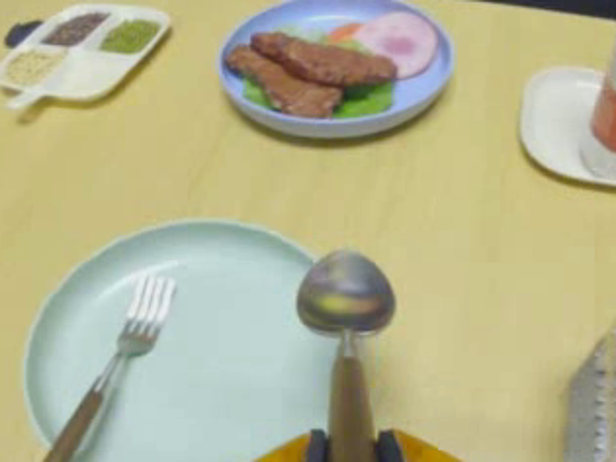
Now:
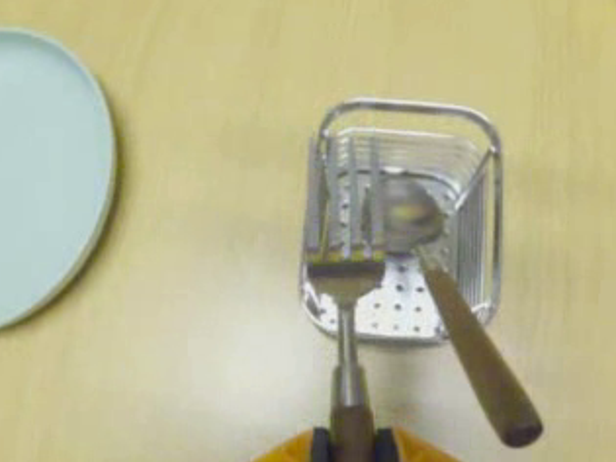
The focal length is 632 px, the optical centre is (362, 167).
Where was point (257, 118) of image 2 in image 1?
[486, 328]
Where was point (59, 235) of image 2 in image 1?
[290, 429]
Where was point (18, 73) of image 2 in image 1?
[237, 266]
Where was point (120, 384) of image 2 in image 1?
out of view
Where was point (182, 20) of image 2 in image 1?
[403, 232]
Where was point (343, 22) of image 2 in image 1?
[554, 241]
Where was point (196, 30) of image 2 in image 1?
[418, 243]
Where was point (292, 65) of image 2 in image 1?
[513, 280]
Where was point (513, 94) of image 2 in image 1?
out of view
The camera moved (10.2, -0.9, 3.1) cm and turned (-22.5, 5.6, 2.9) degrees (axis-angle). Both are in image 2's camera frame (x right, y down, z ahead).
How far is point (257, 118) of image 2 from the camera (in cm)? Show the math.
In image 1: (486, 328)
Lens distortion: too large to triangulate
Depth ~ 36.4 cm
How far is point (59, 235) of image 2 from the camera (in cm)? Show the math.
In image 1: (290, 429)
Lens distortion: too large to triangulate
Depth ~ 32.4 cm
